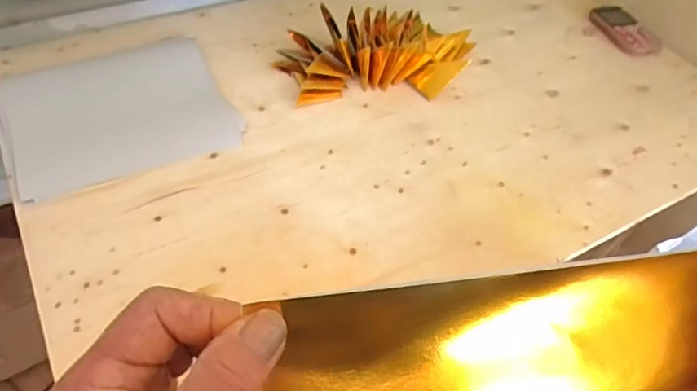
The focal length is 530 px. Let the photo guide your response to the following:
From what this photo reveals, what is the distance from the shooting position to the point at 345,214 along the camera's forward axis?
61.0cm

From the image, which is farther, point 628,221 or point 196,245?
point 628,221

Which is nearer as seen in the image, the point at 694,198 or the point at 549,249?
the point at 549,249

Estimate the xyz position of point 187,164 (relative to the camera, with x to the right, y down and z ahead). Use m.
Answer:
(-0.195, -0.038, 0.642)

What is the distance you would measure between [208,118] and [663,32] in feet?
2.67

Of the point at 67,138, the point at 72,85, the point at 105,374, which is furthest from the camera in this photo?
the point at 72,85

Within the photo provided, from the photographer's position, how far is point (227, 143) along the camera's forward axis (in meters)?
0.67

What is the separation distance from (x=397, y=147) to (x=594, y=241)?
0.856ft

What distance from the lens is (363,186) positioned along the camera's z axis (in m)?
0.64

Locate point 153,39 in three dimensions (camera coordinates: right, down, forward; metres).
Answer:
(-0.294, -0.236, 0.801)

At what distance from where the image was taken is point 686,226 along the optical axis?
1002mm

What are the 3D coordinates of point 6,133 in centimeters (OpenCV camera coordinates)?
(-41.4, -7.5, 64.1)

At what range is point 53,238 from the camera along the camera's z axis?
21.73 inches

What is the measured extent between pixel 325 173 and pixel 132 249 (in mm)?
233

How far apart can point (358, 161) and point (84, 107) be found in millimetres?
357

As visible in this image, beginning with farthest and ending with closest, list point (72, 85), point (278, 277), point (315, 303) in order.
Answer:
point (72, 85)
point (278, 277)
point (315, 303)

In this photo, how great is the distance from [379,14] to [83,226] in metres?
0.50

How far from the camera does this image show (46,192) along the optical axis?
59.4cm

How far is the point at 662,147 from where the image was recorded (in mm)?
739

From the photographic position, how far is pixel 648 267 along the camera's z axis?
30.4 cm

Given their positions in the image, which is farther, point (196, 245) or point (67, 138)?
point (67, 138)

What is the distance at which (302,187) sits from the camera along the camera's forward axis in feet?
2.06

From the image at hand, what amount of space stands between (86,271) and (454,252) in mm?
382
